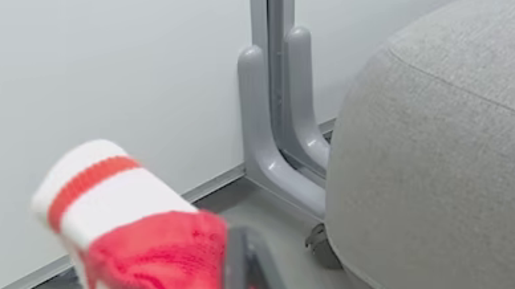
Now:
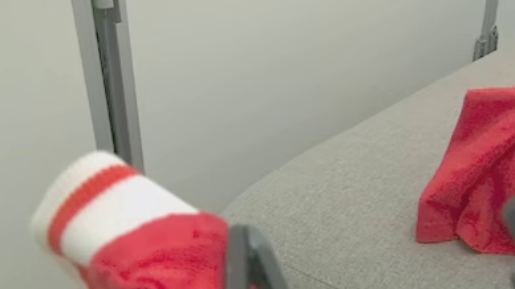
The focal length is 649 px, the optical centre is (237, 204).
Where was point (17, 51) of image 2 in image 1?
out of view
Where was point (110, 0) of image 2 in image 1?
out of view
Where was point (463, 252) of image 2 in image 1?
out of view
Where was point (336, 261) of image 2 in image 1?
out of view
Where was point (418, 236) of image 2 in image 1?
out of view
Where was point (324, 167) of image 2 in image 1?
out of view
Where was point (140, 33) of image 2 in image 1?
out of view
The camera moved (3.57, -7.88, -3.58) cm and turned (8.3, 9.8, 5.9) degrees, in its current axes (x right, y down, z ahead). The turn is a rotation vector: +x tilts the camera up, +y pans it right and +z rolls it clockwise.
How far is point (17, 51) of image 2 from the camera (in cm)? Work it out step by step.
Match in image 1: out of view, so can't triangulate
Depth ≈ 67.3 cm
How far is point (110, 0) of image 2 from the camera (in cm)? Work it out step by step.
Match in image 1: out of view, so can't triangulate
Depth ≈ 74.6 cm
